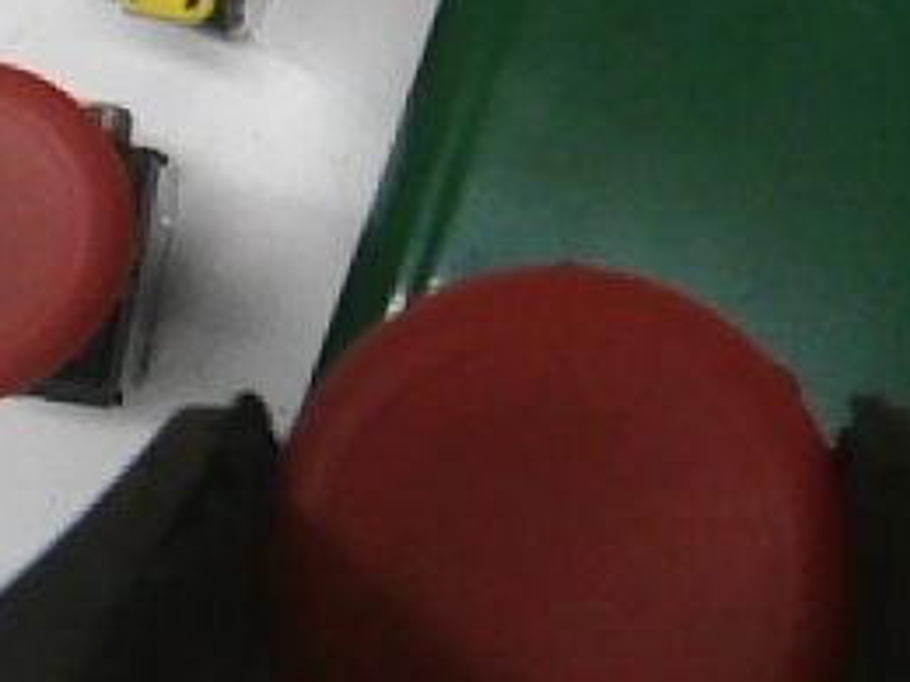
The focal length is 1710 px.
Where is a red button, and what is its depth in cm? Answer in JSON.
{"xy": [561, 526], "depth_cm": 11.7}
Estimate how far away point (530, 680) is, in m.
0.115
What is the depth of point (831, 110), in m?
0.201
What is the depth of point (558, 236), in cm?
19.6
